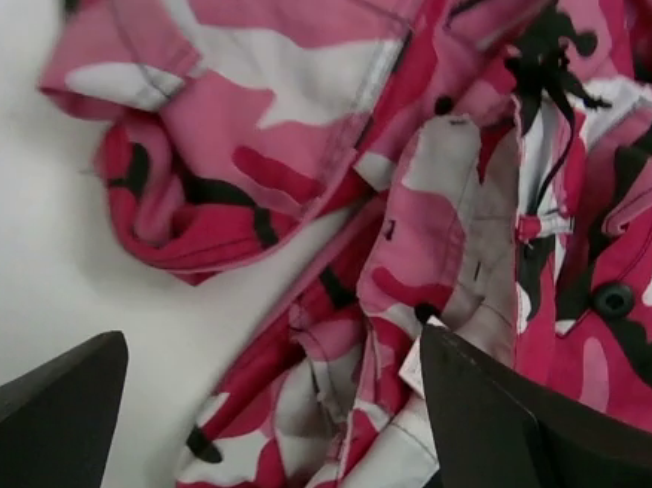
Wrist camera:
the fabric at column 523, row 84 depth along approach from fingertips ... 6 inches.
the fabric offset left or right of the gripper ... 4 inches to the right.
